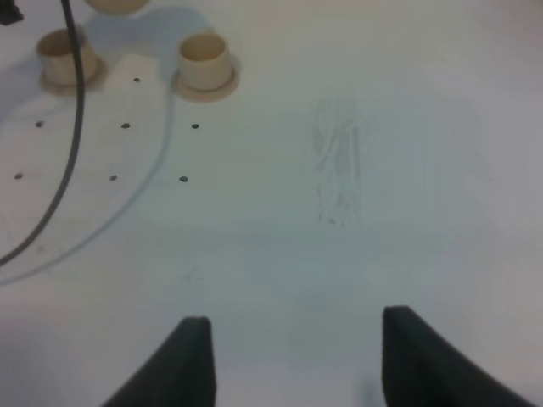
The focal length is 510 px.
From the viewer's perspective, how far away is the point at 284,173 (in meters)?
0.462

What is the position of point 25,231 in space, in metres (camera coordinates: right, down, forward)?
(-0.204, 0.021, 0.432)

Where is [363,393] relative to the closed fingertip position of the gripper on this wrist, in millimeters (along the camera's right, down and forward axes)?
(57, 91, 218)

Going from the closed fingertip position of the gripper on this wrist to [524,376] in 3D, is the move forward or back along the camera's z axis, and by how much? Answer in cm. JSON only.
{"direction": "back", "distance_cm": 2.0}

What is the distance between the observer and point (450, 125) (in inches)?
19.44

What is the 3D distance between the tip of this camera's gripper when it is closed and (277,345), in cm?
24.9

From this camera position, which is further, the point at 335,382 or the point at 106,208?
the point at 106,208

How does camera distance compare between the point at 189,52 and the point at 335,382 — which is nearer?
the point at 335,382

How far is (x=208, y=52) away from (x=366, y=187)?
23.2 cm

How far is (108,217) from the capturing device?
43.9 cm

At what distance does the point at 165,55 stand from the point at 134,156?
0.523ft

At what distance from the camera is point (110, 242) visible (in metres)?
0.421

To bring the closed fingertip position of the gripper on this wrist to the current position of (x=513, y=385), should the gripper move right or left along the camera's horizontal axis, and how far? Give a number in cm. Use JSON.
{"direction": "right", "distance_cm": 4.5}

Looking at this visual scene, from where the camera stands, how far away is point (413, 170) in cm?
45.9

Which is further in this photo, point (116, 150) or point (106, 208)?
point (116, 150)

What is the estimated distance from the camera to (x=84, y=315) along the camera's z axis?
1.249 ft

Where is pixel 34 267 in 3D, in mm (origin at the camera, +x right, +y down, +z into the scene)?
(-187, 48, 409)

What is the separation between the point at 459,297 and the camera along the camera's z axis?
379 mm

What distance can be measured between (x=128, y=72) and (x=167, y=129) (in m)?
0.107

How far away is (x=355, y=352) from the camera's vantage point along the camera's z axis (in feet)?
1.164

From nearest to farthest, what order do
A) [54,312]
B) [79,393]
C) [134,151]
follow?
[79,393] < [54,312] < [134,151]

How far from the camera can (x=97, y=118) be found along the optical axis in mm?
520

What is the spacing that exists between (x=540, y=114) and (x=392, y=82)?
5.67 inches

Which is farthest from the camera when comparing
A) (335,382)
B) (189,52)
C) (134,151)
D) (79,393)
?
(189,52)

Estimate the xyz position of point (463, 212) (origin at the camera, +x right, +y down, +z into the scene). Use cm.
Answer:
(16.1, 0.5, 42.8)

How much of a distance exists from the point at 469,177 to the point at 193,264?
0.250 metres

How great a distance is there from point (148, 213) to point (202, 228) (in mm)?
51
